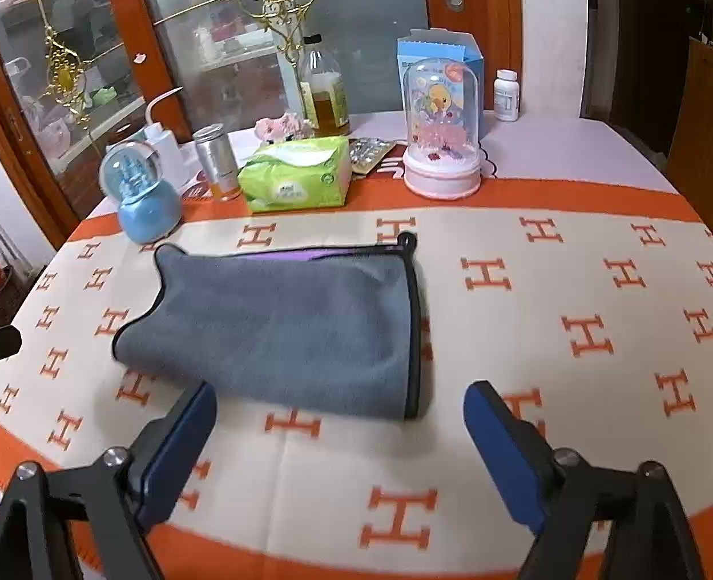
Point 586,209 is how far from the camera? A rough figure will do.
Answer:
15 in
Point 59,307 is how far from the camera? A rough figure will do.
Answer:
15 in
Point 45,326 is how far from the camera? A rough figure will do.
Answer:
14 in
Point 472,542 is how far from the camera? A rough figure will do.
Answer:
7 in
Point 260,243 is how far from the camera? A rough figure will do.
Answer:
16 in
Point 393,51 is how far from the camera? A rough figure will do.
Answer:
24 in
